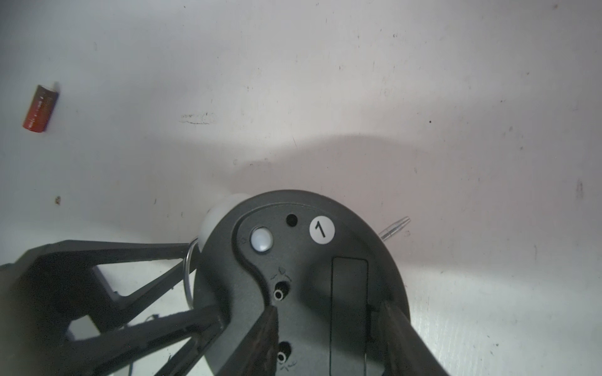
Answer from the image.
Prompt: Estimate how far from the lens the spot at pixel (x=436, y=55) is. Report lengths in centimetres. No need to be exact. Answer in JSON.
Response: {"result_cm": 14}

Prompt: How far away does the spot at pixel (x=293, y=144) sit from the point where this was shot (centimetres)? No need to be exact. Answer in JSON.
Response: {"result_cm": 17}

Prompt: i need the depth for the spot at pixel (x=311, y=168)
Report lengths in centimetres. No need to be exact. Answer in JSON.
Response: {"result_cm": 16}

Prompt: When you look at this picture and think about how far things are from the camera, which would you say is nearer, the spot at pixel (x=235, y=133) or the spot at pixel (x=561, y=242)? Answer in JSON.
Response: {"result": "spot at pixel (x=561, y=242)"}

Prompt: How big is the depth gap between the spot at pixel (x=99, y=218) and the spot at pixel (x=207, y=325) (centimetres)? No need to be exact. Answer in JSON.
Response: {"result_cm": 11}

